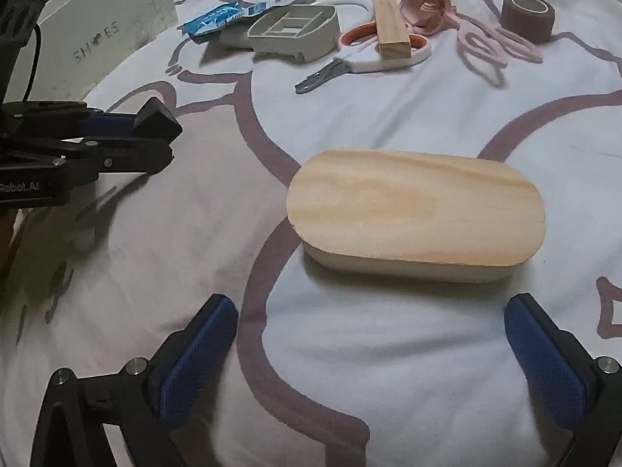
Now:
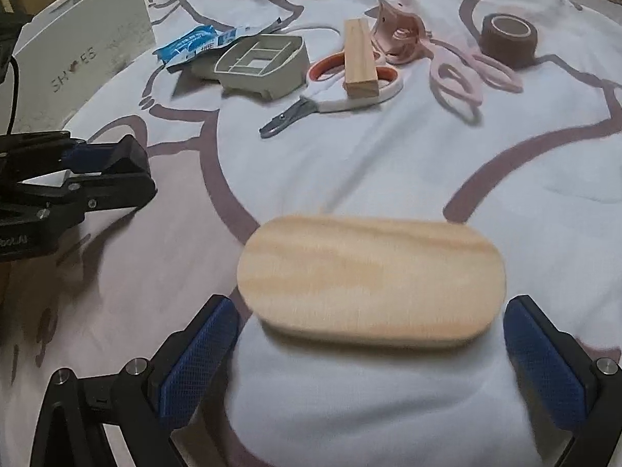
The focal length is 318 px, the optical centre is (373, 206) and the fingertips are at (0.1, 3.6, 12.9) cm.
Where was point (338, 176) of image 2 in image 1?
[376, 126]
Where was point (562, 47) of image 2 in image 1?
[576, 27]
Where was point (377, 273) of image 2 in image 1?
[423, 204]
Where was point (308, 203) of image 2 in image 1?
[349, 148]
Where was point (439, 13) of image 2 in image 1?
out of view
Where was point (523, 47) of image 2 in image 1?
[542, 23]
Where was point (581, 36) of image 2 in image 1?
[594, 18]
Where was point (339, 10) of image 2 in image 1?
out of view
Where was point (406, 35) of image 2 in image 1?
[433, 8]
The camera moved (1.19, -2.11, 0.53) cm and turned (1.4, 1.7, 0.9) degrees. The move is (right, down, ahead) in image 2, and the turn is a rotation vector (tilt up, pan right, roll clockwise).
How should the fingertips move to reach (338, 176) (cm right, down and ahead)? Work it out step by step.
In image 1: (376, 126)
Lens distortion: small
With the camera's turn undone = (376, 126) rotated by (-1.4, -1.7, -0.9) degrees = (365, 134)
Parallax in y = 134 - 176 = -42 px
Pixels from centre = 134 - 206 = -72 px
Depth = (focal length * move down - pixels from centre * move ahead) / parallax = (318 * (-2.11) - (-72) * 0.53) / (-42) = (-670.98 - (-38.16)) / (-42) = -632.82 / (-42) = 15.1 cm
Right of the camera = (x - centre x) * depth / focal length = (338 - 373) * 15.1 / 318 = -1.7 cm
Down from the camera = (y - centre y) * depth / focal length = (176 - 206) * 15.1 / 318 = -1.4 cm
Offset = (right, down, depth) - fingertips = (-1.7, -1.4, 15.1) - (0.1, 3.6, 12.9) = (-1.8, -5.0, 2.2) cm
Between the fingers? no
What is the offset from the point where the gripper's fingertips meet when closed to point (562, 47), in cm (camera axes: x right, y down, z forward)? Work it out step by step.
In image 1: (576, 27)
Lens distortion: too large to triangulate
Depth ~ 19.6 cm
Right of the camera ~ 15.0 cm
Down from the camera ~ -12.7 cm
Offset = (right, down, depth) - fingertips = (15.0, -12.7, 19.6) - (0.1, 3.6, 12.9) = (14.9, -16.3, 6.7) cm
Between the fingers? no
